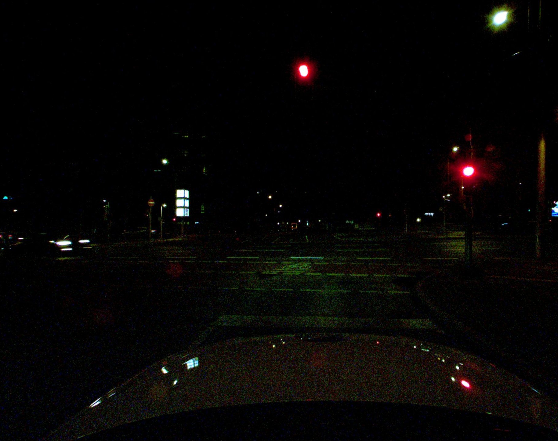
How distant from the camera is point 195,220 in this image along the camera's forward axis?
205ft

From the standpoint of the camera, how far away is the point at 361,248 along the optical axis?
56.5 ft

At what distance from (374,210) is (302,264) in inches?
1639

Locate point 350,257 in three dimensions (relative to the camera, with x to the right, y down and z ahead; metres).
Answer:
(3.28, 1.67, 13.24)

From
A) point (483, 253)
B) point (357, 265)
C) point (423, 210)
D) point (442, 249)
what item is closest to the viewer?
point (357, 265)

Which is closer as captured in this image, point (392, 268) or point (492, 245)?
point (392, 268)

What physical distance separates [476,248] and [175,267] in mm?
15061

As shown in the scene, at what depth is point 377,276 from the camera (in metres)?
8.42

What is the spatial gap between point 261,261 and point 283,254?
2699 millimetres

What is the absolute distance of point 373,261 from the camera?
12003mm

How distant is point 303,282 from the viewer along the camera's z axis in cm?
775

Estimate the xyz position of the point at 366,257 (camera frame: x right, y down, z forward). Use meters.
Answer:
(3.95, 1.65, 13.07)

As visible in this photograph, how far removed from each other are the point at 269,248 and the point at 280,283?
35.6 ft

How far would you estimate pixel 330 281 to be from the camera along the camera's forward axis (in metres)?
7.76

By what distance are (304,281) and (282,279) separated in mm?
654

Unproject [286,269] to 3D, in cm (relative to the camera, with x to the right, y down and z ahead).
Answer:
(28, 162, 1003)

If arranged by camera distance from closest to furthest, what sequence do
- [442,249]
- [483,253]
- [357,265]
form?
[357,265]
[483,253]
[442,249]

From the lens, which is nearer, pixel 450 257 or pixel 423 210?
pixel 450 257

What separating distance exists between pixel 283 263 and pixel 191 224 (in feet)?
160

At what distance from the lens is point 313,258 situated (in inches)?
512

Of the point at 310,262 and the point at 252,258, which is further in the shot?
the point at 252,258

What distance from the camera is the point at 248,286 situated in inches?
291

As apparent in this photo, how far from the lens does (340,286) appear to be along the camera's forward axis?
23.8ft
